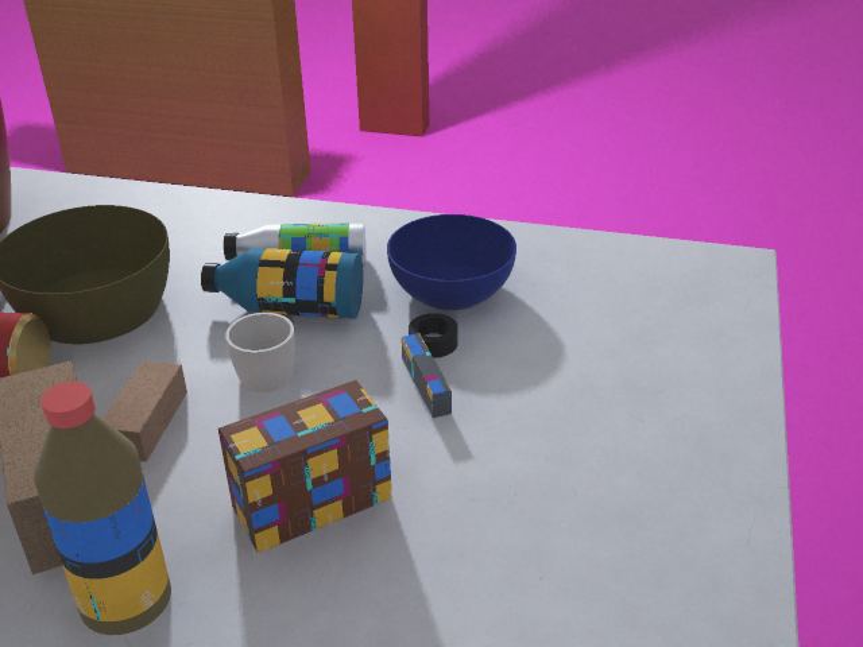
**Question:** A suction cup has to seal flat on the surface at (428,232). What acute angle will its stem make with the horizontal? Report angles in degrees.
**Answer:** 15 degrees.

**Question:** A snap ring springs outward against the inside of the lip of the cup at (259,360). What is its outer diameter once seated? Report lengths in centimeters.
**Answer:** 5.6 centimeters.

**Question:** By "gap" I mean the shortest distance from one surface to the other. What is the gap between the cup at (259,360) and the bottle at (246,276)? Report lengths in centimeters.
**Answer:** 4.8 centimeters.

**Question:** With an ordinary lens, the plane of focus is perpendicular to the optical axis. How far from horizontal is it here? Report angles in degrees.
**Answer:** 54 degrees.

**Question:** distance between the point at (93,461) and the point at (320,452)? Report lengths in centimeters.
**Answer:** 17.2 centimeters.

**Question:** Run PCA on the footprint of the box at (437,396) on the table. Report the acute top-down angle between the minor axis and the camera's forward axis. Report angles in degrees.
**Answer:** 71 degrees.

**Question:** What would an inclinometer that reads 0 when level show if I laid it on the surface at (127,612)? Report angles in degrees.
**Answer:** 90 degrees.

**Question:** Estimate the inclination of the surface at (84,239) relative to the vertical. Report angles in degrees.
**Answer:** 15 degrees.

